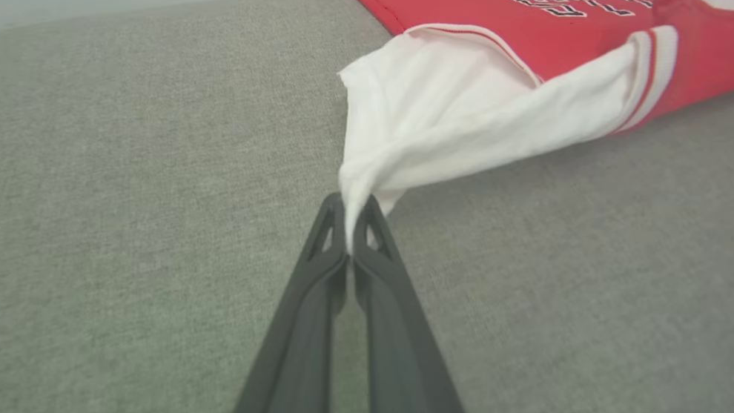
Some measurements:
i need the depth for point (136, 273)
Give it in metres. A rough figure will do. 0.14
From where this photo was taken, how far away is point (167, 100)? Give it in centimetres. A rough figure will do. 20
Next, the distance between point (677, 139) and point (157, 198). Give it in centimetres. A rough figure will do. 27
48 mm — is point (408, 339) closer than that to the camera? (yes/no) no
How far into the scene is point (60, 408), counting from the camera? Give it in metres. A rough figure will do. 0.12
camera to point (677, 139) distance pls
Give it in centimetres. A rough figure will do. 19
